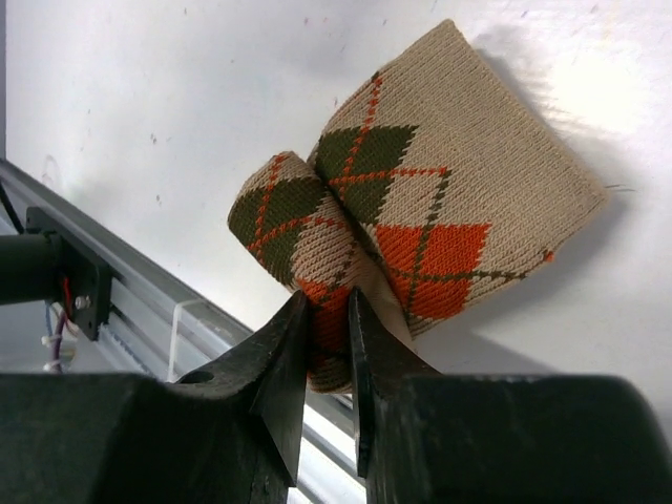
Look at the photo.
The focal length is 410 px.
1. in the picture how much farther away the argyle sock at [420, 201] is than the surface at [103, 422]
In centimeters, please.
9.1 centimetres
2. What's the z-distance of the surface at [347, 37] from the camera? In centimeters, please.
17.2 centimetres
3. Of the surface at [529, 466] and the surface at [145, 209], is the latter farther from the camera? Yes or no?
yes
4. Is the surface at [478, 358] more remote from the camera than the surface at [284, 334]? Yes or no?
yes
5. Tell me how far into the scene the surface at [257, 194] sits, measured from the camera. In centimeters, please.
13.8 centimetres
